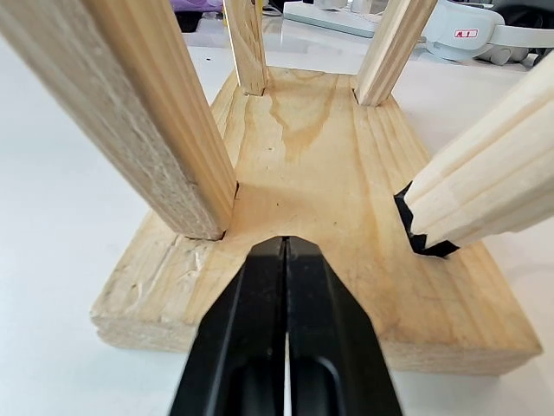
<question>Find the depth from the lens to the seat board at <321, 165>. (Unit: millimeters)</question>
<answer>Depth: 156mm.</answer>
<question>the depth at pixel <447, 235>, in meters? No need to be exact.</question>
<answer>The depth is 0.10m.</answer>
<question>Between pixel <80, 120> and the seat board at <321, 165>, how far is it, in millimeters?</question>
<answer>approx 116mm</answer>
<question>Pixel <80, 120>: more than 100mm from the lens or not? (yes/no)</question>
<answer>No.</answer>
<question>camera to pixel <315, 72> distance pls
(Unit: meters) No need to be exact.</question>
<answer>Depth: 0.27m.</answer>
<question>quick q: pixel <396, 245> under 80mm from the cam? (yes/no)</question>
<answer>No.</answer>
